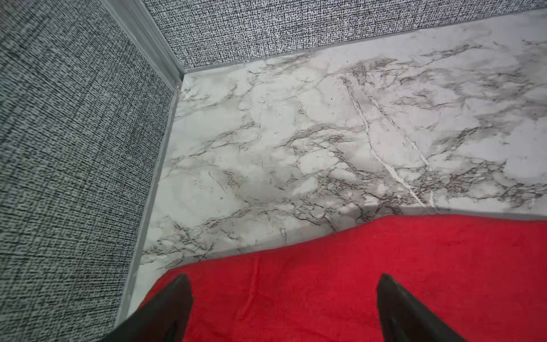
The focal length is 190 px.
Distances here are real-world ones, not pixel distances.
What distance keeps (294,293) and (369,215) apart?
0.131m

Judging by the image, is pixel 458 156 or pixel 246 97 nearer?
pixel 458 156

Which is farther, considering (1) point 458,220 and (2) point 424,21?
(2) point 424,21

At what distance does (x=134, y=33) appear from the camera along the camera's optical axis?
37.9 centimetres

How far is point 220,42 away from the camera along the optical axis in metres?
0.423

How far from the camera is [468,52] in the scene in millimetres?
331

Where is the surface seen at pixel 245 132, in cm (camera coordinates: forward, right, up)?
(33.4, -5.8, 6.9)

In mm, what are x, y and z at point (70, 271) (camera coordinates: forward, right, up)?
(249, -273, -118)

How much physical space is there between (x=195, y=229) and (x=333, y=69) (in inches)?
13.99

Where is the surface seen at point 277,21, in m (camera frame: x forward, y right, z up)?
(0.395, -0.005, 0.295)

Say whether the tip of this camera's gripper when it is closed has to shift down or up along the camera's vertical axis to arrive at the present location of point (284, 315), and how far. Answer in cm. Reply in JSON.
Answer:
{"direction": "down", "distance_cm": 8.4}

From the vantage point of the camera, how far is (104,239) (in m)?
0.293

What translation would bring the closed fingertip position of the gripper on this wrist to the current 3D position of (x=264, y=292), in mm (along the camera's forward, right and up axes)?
(113, -17, -70)

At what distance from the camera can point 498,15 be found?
36.6 centimetres

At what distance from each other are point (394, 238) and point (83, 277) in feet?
1.328

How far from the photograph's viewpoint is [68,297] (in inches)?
9.60

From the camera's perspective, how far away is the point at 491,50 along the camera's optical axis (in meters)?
0.326

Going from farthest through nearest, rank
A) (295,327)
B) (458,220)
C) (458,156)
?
(458,156)
(458,220)
(295,327)

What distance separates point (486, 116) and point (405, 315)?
357mm

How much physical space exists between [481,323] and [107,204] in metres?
0.492

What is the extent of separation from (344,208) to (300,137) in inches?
4.93

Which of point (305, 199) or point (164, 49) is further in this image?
point (164, 49)

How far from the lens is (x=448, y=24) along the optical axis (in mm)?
368

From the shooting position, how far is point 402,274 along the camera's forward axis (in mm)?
208

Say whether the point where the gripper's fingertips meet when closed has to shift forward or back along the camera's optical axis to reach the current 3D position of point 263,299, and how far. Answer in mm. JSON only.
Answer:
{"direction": "forward", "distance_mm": 109}

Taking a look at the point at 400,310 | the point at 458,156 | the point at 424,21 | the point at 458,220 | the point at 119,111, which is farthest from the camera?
the point at 424,21

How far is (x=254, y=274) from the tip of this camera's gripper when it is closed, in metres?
0.140
